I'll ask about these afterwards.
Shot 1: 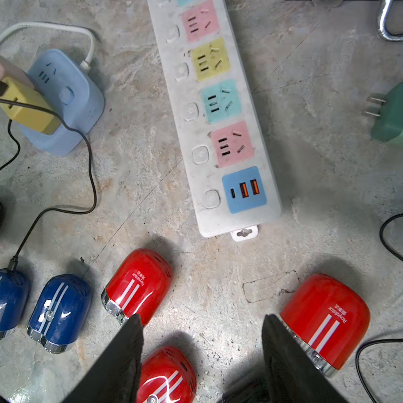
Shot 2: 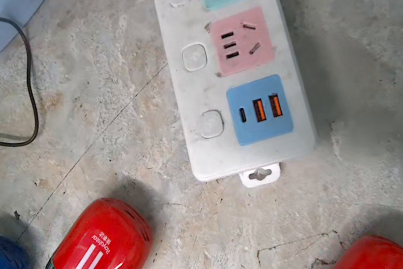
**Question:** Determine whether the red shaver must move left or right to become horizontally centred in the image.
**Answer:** right

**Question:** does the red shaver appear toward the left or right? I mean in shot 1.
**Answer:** left

